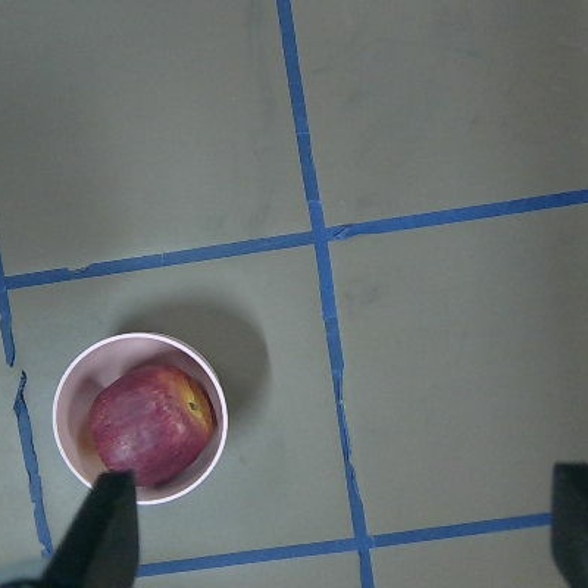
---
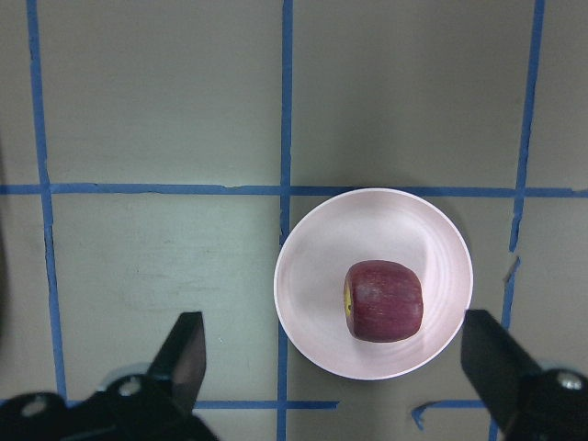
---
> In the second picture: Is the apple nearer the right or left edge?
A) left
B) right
B) right
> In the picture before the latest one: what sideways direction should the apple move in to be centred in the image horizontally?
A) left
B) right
B) right
